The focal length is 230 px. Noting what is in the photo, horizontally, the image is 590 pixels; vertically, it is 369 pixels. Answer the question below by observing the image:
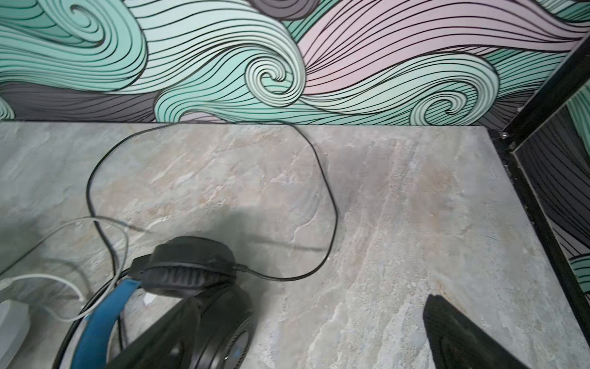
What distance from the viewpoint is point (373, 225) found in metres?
0.356

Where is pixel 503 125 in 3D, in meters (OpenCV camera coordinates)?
(0.426, -0.112, 0.436)

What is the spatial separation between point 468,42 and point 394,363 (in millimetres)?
434

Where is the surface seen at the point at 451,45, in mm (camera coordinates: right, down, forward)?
(244, -204, 336)

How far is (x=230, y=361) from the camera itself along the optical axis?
23.9cm

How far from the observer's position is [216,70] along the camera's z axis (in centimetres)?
42.7

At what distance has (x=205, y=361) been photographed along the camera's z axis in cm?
21.6

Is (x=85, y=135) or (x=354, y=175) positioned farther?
(x=85, y=135)

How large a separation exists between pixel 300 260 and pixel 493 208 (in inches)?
12.53

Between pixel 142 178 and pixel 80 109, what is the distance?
0.258 m

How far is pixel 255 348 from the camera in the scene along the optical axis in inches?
11.62

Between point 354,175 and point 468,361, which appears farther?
point 354,175

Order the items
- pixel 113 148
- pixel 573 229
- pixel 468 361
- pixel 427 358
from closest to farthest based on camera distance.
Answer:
pixel 468 361 → pixel 427 358 → pixel 573 229 → pixel 113 148

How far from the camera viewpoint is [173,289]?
259 millimetres

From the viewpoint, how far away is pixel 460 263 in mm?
316

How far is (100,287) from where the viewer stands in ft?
1.157

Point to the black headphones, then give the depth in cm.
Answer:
(193, 270), 25.6 cm

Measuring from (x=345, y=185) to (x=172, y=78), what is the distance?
1.241 feet
